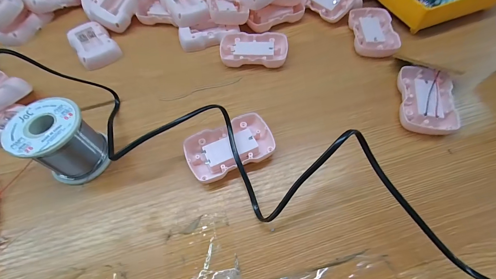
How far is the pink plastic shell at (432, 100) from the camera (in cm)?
27.9
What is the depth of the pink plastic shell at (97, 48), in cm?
35.2
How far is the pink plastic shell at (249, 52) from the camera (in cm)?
33.4
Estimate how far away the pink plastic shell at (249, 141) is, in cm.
25.7
